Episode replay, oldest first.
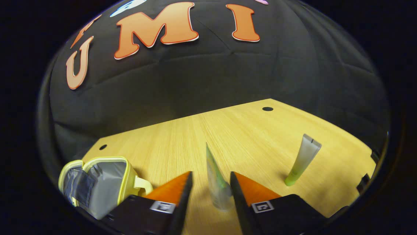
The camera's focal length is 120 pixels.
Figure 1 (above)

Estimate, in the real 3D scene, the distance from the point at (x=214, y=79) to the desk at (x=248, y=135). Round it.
34 centimeters
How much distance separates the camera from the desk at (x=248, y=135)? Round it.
36 centimeters
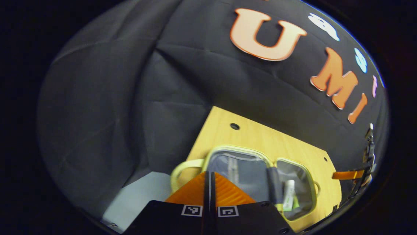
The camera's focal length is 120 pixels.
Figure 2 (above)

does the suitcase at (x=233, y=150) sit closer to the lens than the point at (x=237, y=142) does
Yes
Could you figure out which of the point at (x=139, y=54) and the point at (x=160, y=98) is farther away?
The point at (x=160, y=98)
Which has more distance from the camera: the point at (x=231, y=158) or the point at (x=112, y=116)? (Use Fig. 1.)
The point at (x=112, y=116)
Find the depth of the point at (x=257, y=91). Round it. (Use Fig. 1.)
63 centimeters
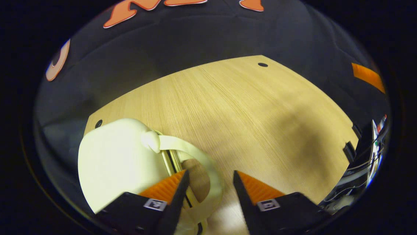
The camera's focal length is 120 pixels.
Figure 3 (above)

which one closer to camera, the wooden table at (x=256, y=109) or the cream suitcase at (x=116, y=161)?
The cream suitcase
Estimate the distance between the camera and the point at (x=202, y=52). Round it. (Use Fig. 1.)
45 centimeters
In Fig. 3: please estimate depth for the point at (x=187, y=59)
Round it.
48 centimeters
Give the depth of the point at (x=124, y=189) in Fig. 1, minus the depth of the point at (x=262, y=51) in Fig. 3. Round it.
-44 centimeters
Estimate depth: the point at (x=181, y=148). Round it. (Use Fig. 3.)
21 centimeters
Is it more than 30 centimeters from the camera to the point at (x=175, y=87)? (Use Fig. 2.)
Yes
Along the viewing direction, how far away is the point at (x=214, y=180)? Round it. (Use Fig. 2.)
11 centimeters
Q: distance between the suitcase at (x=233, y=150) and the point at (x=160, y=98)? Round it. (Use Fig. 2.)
52 centimeters
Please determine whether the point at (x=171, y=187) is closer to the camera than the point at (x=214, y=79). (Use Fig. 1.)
Yes
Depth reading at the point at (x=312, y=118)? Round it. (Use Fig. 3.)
29 centimeters
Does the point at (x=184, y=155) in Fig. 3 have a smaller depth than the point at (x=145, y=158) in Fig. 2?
Yes
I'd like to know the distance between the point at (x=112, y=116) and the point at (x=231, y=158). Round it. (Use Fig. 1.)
63 centimeters
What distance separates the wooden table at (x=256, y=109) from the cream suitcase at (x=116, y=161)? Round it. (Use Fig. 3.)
38 centimeters
